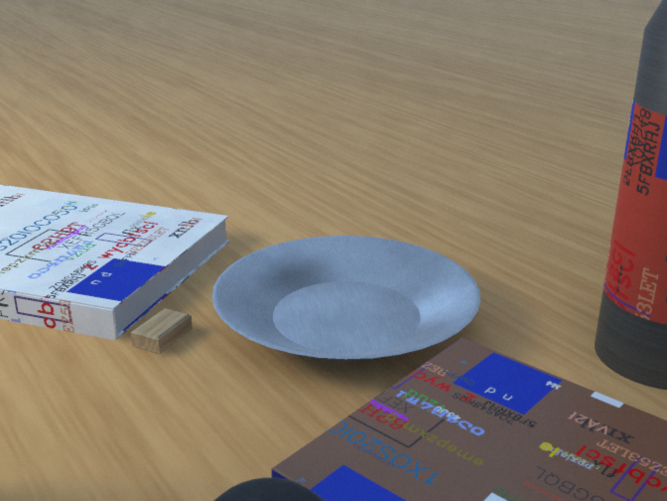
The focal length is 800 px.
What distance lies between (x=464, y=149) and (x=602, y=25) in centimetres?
98.6

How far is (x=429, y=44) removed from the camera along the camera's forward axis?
4.642ft

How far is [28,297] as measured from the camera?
491 millimetres

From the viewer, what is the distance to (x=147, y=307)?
0.516m

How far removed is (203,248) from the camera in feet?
1.906

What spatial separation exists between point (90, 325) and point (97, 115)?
523mm

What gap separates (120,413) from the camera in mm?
416

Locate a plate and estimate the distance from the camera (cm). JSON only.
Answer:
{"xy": [345, 297], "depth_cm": 52.4}

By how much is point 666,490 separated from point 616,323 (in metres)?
0.135

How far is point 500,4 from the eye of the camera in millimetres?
1934

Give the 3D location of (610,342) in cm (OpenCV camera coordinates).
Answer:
(15.8, 5.2, 44.9)

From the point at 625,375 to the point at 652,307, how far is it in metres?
0.047

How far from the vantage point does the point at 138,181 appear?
0.740 m

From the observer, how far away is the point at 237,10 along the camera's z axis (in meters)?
1.766

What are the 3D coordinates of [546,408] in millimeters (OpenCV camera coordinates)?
(100, 74, 373)

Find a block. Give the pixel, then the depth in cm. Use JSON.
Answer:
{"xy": [161, 331], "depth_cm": 46.9}
